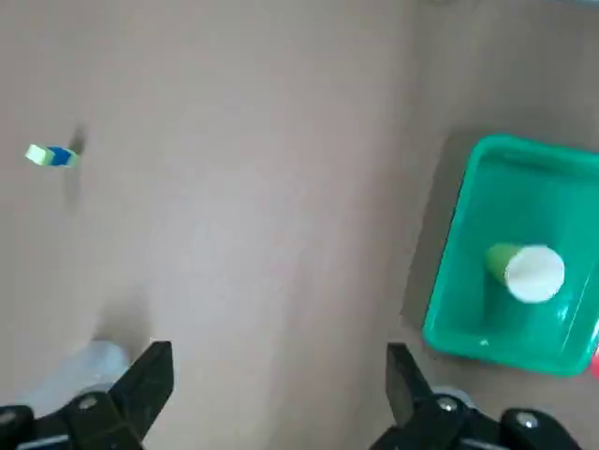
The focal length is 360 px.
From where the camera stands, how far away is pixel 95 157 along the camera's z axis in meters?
0.568

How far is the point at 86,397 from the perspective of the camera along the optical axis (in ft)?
0.318

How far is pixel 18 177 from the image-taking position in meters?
0.579

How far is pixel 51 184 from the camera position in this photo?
0.578 meters

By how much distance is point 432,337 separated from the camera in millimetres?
561

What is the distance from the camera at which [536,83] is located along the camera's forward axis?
52.2cm

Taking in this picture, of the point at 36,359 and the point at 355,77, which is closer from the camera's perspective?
the point at 355,77

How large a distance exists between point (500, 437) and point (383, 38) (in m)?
0.548

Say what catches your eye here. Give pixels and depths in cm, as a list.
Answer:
- green tray (504, 345): 57.7 cm

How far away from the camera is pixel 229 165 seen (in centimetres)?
56.1

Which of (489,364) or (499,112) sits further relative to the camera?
(489,364)

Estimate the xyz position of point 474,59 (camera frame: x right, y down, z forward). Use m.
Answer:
(0.251, -0.247, 0.522)

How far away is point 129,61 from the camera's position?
1.782 ft

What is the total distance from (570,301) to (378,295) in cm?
30.2

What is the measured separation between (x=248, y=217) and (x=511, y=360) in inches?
18.46

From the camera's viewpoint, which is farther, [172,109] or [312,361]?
[312,361]

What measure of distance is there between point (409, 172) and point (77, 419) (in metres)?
0.528

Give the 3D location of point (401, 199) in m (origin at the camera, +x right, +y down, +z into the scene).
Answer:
(0.155, -0.048, 0.557)
